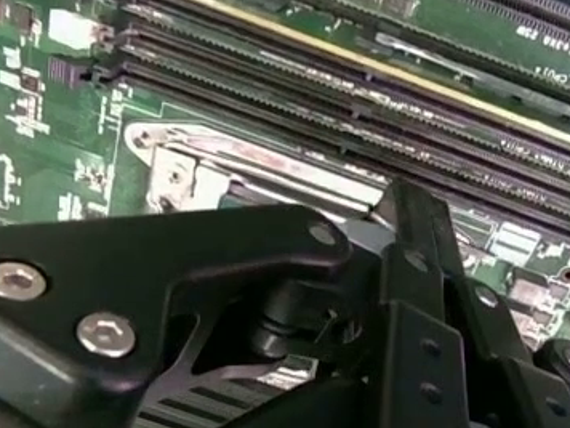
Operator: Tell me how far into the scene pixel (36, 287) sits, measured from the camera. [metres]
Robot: approximately 0.075 metres
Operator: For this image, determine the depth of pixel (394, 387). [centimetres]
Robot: approximately 7.7 centimetres
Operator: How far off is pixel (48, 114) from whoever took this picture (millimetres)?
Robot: approximately 186 millimetres
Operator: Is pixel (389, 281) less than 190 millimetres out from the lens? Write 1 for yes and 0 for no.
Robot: 1
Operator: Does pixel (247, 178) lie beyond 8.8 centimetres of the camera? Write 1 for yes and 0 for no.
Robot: 1
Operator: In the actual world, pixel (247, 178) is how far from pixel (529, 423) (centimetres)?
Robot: approximately 11.2 centimetres
